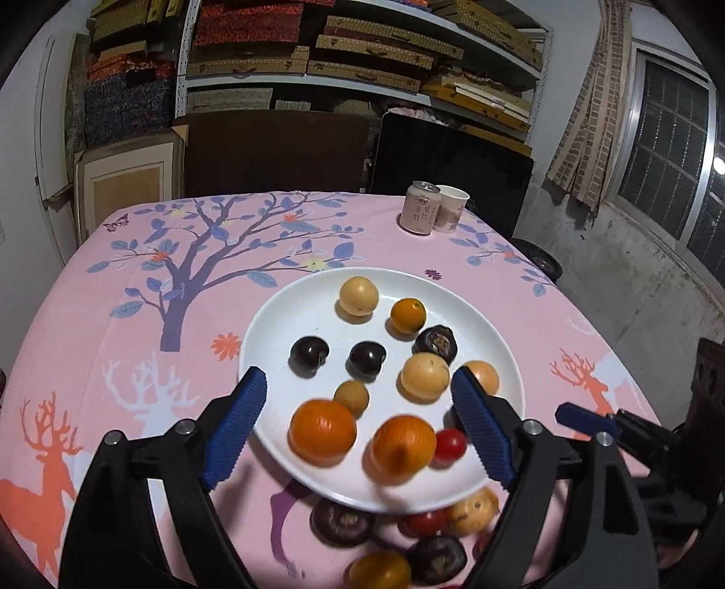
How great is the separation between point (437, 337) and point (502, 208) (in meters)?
1.540

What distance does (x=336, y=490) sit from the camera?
142 mm

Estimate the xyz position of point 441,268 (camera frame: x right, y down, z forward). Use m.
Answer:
(0.132, -0.048, 0.428)

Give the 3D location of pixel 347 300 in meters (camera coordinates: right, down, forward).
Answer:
(-0.011, 0.002, 0.280)

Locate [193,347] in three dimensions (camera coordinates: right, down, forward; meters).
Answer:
(-0.160, 0.047, 0.234)

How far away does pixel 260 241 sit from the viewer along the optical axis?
1.306ft

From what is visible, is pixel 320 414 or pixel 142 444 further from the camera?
pixel 320 414

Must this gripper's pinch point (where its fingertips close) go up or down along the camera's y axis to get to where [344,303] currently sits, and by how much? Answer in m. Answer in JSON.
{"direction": "up", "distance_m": 0.030}

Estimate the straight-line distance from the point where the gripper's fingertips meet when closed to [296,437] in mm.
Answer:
71

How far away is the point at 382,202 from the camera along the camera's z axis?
582 millimetres

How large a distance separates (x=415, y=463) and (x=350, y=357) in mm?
109

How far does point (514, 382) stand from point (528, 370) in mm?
79

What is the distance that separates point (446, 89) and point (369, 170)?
58.5cm

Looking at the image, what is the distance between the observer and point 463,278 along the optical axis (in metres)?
0.415

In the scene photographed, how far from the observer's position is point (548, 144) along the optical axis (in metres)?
1.218

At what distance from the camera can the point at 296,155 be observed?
3.619ft

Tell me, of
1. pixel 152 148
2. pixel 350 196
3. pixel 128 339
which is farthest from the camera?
pixel 152 148

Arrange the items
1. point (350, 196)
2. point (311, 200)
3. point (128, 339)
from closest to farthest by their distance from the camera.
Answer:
1. point (128, 339)
2. point (311, 200)
3. point (350, 196)

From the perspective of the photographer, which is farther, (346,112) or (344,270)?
(346,112)

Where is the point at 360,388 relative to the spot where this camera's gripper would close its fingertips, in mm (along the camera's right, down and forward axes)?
(2, 34, 74)

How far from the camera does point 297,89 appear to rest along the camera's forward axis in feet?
3.225

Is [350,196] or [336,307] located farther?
[350,196]

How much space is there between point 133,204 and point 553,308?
1.497m

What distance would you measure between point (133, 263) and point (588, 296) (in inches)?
70.49

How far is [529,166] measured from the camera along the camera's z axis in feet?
4.282

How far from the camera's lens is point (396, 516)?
0.513ft

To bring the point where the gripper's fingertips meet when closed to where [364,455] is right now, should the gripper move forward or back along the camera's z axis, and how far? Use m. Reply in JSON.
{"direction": "forward", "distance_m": 0.055}
